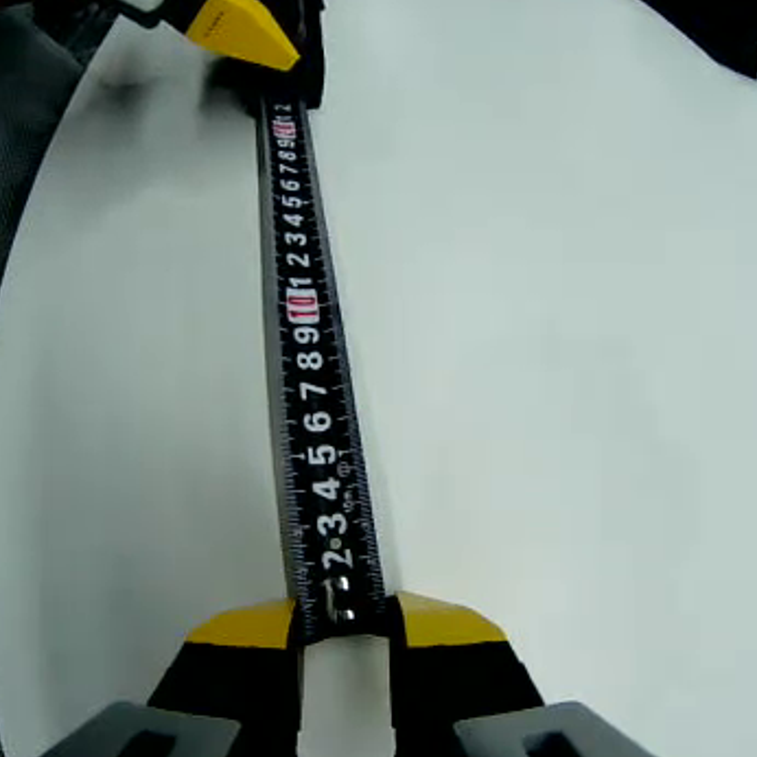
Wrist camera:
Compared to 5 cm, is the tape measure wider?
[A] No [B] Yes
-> A
